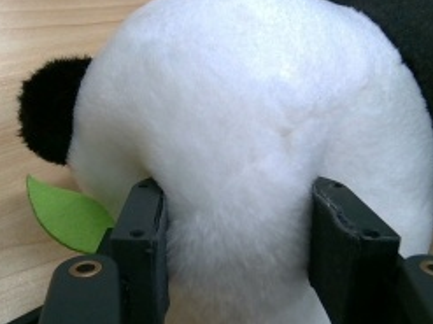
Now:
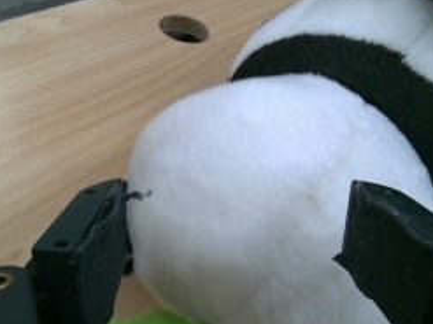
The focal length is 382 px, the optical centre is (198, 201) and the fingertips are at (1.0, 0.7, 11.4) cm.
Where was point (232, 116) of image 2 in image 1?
[233, 5]
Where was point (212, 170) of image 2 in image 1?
[181, 56]
